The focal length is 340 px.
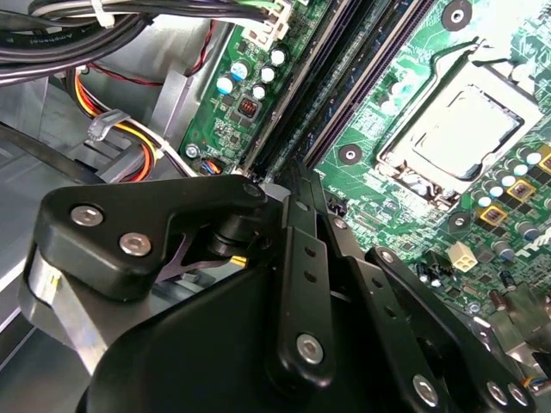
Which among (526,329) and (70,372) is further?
(526,329)

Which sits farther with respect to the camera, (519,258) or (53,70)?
(519,258)

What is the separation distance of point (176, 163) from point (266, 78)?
6.7 cm

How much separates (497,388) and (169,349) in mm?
75

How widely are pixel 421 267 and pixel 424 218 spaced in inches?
1.36

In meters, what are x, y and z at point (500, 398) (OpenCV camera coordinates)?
(0.051, 0.043, 0.075)

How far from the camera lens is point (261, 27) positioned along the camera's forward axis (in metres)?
0.128

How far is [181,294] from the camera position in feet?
0.840

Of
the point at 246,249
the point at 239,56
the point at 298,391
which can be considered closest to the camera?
the point at 298,391

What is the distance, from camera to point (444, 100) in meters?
0.156

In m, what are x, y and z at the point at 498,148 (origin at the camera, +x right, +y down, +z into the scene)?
(0.109, -0.027, 0.163)

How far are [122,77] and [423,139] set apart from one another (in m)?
0.161

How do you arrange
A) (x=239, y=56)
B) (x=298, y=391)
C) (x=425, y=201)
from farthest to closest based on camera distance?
(x=425, y=201) → (x=239, y=56) → (x=298, y=391)

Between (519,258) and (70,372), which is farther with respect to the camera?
(519,258)

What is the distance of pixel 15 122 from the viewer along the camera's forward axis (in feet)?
0.462

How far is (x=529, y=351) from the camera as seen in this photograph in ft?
0.647

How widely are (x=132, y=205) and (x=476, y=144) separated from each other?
0.158 m

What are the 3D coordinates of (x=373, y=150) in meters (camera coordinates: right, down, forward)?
(0.051, -0.028, 0.177)

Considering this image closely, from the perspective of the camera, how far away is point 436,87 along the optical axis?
0.511 feet

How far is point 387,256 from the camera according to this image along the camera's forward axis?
0.121m

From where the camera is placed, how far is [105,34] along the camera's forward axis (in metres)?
0.114

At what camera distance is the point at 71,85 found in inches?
5.59

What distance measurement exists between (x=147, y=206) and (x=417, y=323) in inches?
3.23
